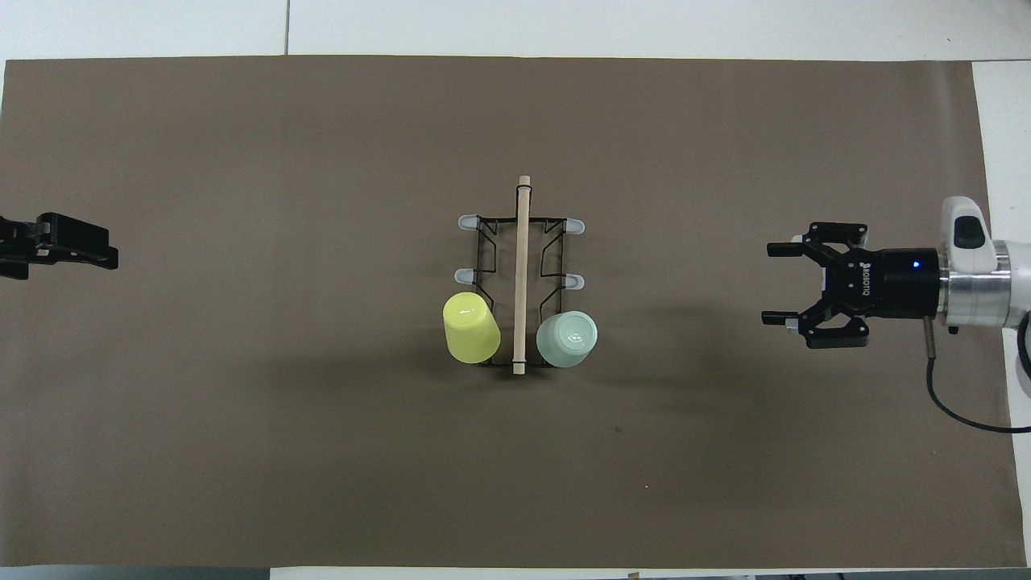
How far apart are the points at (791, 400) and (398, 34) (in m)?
0.854
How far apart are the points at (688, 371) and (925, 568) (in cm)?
44.4
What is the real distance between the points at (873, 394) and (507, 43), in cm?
79.9
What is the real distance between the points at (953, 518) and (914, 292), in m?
0.500
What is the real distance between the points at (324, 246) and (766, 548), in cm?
81.0
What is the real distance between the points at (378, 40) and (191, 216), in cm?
41.2
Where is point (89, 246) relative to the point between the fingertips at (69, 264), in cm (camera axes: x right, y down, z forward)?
7.1, -1.3, -6.6
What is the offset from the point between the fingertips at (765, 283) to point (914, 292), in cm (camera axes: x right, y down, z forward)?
10.0, 0.9, -10.5
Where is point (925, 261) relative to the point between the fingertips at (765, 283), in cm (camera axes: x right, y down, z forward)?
10.9, -2.1, -10.6
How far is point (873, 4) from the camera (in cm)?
91.9
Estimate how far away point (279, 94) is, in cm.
88.8
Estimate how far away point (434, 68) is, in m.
0.894
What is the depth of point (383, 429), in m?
0.835
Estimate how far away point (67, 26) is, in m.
0.918
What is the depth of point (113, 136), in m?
0.888
